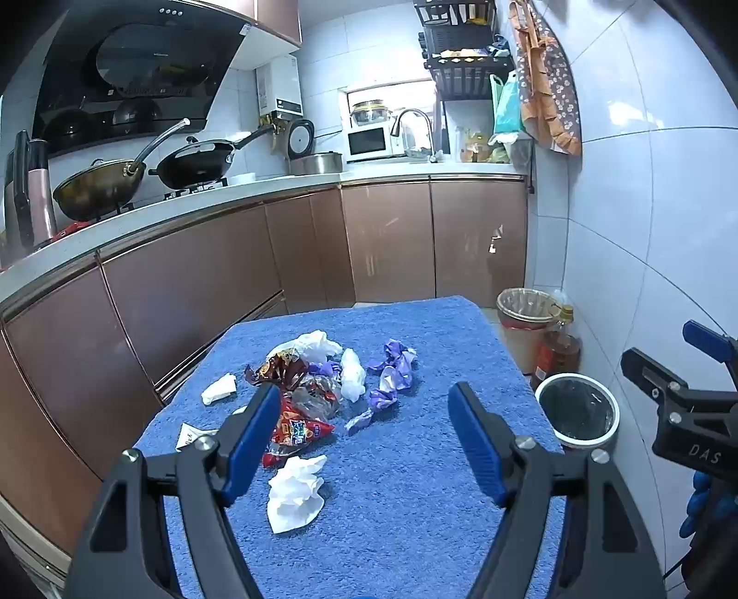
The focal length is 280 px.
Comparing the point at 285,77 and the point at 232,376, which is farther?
the point at 285,77

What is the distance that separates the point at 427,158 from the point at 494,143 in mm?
485

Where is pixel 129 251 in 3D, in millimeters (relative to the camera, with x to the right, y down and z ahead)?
(-488, -122, 427)

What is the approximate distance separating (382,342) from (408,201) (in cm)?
94.1

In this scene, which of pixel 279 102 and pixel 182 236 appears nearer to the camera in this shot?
pixel 182 236

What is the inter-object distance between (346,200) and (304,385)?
45.42 inches

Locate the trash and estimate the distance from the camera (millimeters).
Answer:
(322, 392), 376 millimeters

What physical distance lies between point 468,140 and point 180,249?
63.06 inches

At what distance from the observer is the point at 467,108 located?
1.338 meters

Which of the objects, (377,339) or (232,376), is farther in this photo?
(377,339)

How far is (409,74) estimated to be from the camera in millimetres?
1362

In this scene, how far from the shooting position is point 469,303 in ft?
1.967

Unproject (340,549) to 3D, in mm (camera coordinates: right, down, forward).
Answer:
(-23, 220, 192)

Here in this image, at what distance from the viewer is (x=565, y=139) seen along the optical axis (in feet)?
2.102

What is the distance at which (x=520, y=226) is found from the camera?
1114 millimetres

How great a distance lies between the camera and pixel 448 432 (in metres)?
0.311

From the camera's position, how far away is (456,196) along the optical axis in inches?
45.58

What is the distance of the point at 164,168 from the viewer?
721 millimetres

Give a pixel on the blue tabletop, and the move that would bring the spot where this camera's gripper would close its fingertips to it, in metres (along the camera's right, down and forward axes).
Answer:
(438, 529), offset (0.069, 0.170, 0.069)
